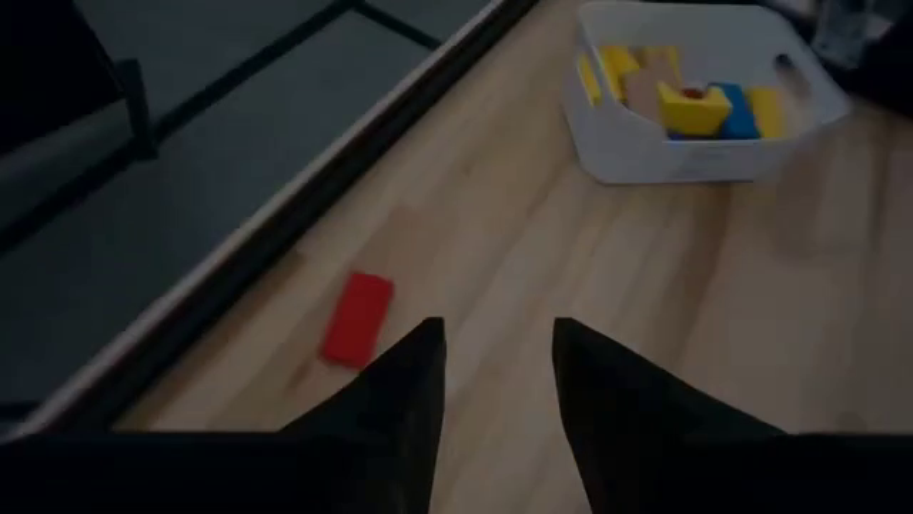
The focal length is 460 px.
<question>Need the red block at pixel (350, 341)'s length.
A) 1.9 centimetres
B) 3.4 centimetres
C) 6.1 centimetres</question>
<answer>C</answer>
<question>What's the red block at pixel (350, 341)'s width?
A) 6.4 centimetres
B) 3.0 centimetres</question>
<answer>B</answer>
